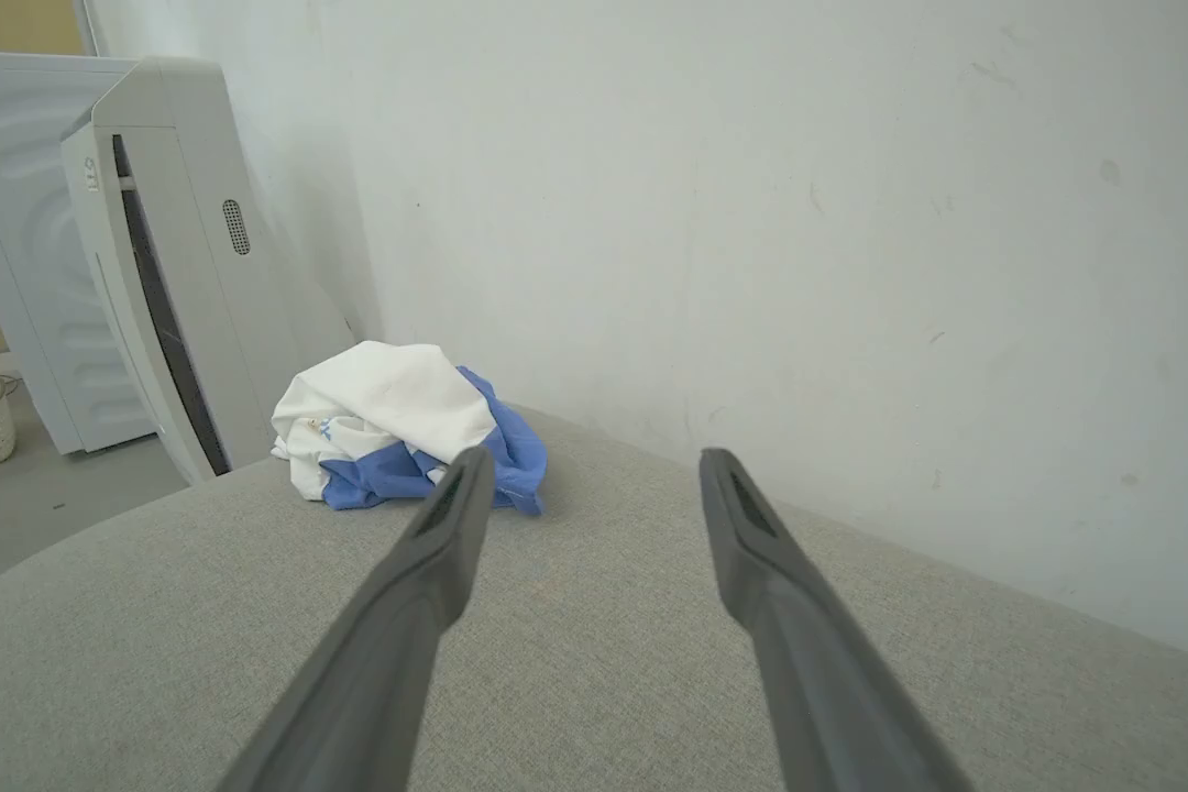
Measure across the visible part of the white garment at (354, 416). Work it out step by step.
Actual size: about 17.7 cm
Edges: (276, 439), (471, 384)
Size in pixels = sqrt((471 - 276)^2 + (439 - 384)^2) = 203 px
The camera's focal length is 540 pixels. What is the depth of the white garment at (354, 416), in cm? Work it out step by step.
Depth = focal length * actual size / size in pixels = 540 * 17.7 / 203 = 47.1 cm
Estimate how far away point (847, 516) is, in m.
0.552
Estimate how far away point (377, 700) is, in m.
0.063
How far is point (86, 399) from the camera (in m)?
1.350
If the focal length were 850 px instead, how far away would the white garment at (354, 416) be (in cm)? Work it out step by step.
Depth = focal length * actual size / size in pixels = 850 * 17.7 / 203 = 74.1 cm
